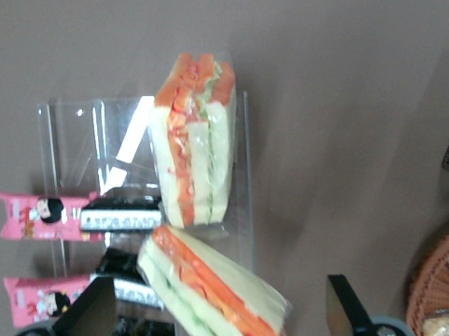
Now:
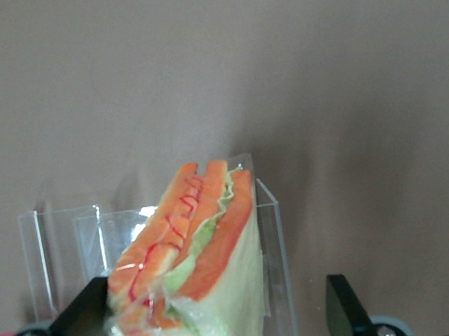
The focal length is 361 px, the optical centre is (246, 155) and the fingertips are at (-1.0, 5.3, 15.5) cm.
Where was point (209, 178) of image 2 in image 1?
[202, 62]
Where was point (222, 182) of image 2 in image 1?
[212, 65]
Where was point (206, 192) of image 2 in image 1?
[202, 69]
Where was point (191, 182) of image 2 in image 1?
[190, 63]
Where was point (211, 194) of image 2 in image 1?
[206, 70]
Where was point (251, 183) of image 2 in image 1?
[232, 71]
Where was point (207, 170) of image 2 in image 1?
[199, 59]
